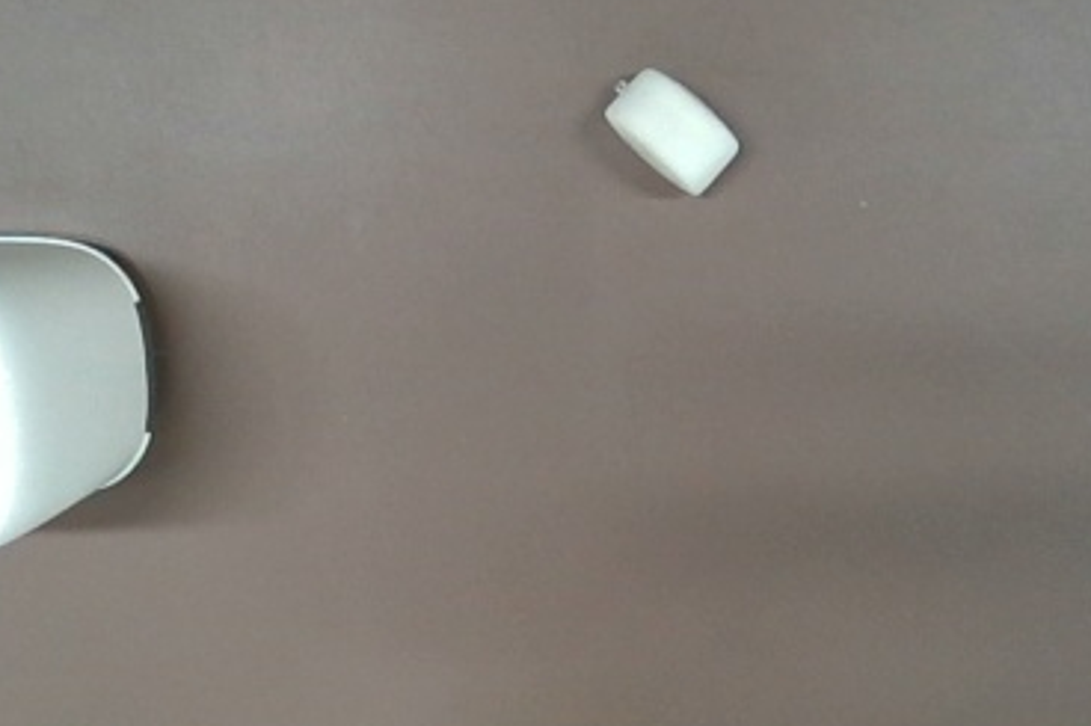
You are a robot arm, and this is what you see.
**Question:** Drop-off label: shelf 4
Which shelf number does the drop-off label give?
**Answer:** Shelf 4

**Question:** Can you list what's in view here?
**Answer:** A small white rounded block-like object and part of a larger pale object with a dark edge, on a brownish-grey surface.

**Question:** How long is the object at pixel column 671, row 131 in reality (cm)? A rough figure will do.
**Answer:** 7 centimetres

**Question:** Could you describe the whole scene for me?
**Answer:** The camera looks at a plain brownish-grey surface that is mostly empty. A small white object with rounded corners sits near the top, right of centre, and a larger, smooth pale object pokes in from the left edge. Soft shadows fall beside both of them.

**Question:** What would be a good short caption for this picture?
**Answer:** Two pale objects on a plain surface

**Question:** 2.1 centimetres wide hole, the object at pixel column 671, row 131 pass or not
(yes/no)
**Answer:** No

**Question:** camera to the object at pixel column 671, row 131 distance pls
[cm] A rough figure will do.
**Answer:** 56 centimetres

